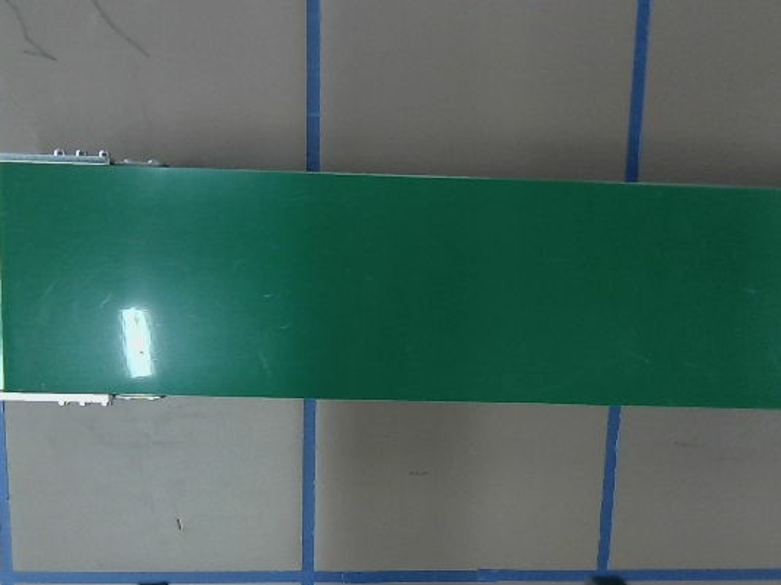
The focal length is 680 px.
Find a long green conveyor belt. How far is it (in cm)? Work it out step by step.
Position in the image: (148, 280)
Opposite edges: (384, 399), (388, 177)
Span in pixels = sqrt((388 - 384)**2 + (399 - 177)**2) = 222 px
Physical span ~ 14.7 cm
Depth = focal length * physical span / span in pixels = 680 * 14.7 / 222 = 45.0 cm
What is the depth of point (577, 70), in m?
0.500
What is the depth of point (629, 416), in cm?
53.4
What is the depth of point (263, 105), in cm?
49.8
